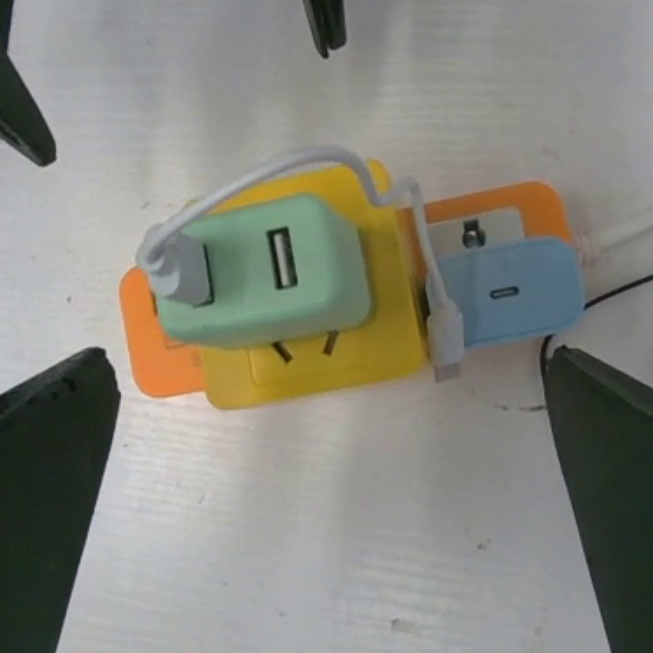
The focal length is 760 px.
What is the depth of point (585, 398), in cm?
12.8
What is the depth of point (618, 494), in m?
0.11
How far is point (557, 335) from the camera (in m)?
0.28
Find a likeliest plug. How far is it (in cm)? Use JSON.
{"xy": [289, 279], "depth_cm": 15.6}
